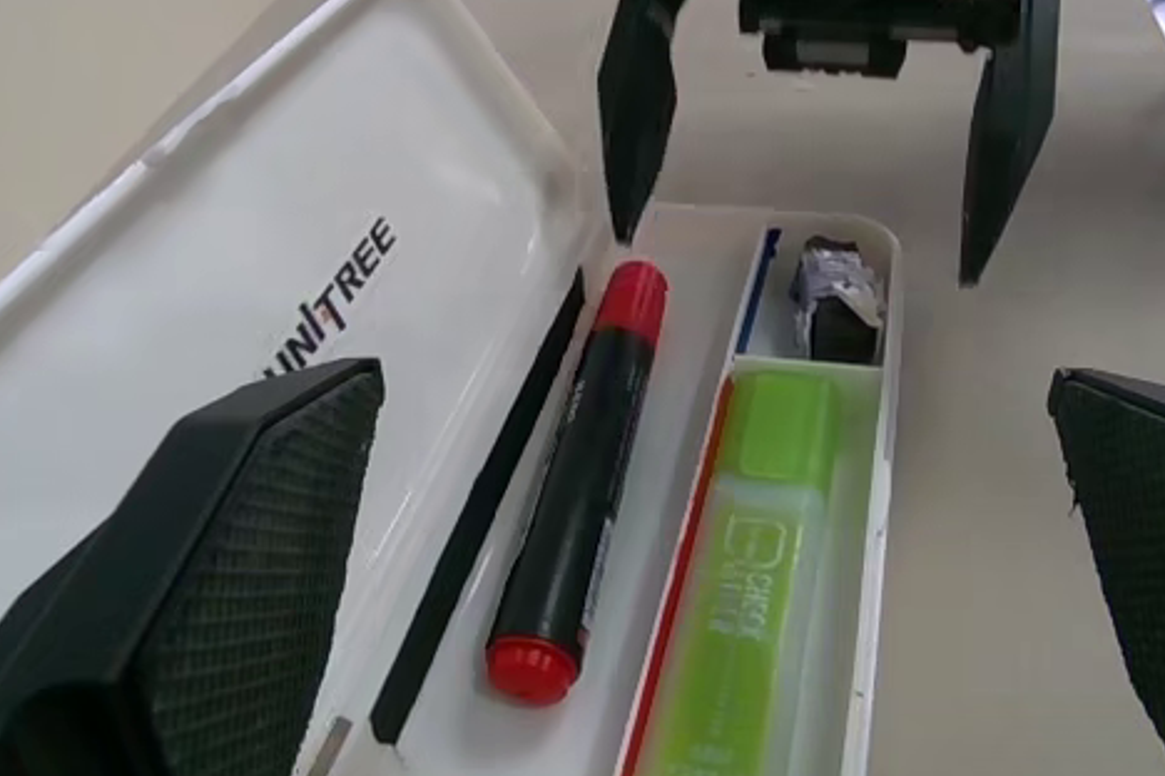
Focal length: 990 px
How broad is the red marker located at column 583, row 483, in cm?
1.7cm

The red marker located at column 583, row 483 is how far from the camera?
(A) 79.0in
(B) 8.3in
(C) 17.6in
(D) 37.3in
(B) 8.3in

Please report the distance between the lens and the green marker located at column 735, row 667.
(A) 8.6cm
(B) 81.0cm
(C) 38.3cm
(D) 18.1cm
(D) 18.1cm

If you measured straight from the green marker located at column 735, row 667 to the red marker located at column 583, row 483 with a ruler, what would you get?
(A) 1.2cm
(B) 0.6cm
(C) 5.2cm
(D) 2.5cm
(C) 5.2cm

